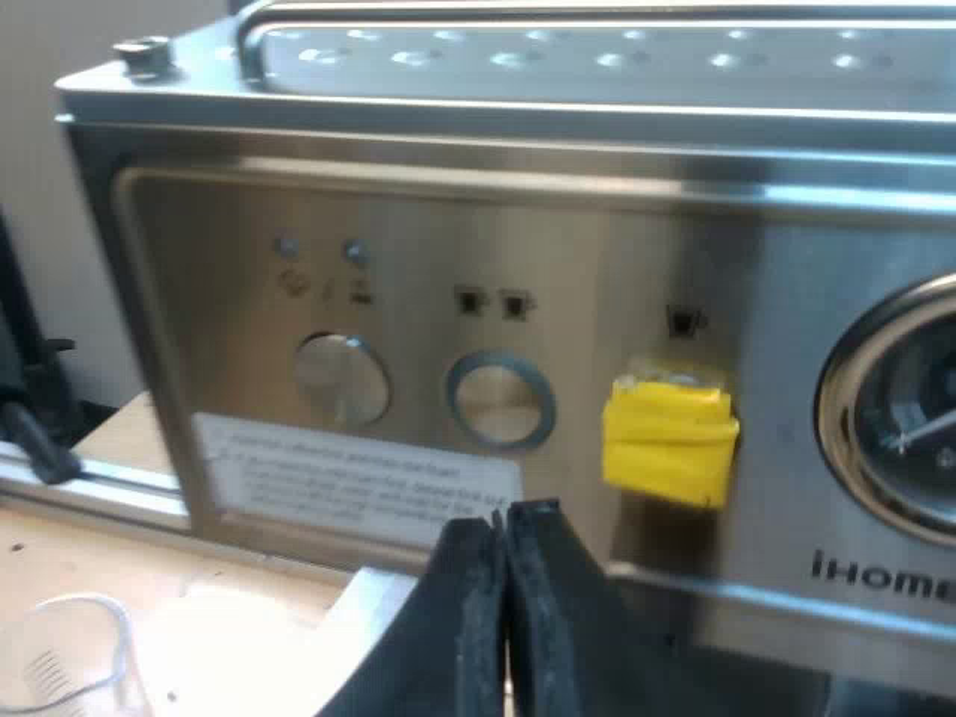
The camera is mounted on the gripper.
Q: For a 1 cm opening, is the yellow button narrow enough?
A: No.
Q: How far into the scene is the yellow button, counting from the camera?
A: 14.7 cm.
